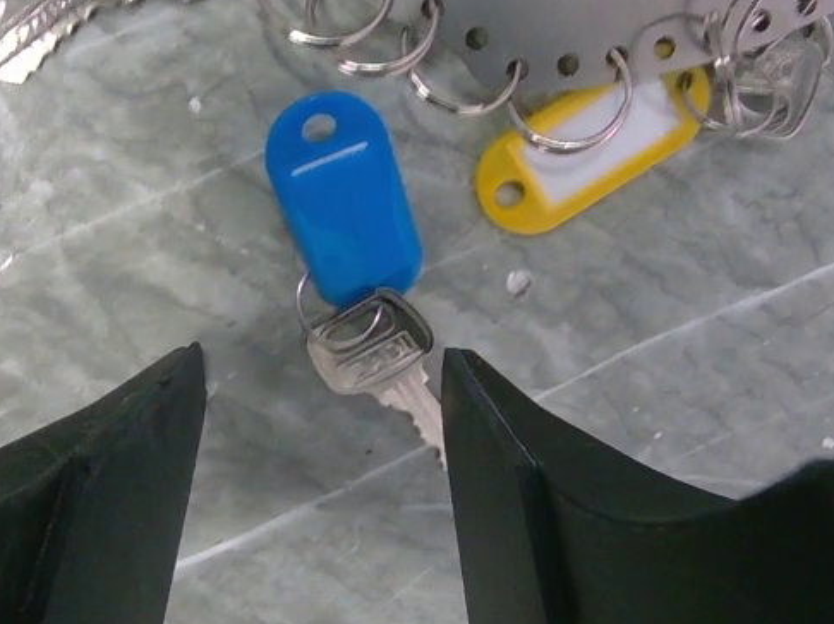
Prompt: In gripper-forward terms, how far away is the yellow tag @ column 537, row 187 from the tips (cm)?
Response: Around 2.6 cm forward.

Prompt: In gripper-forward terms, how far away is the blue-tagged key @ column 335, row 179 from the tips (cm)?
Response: Around 1.5 cm forward.

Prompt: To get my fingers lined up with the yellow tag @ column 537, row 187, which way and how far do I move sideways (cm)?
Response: From here, 4.3 cm right.

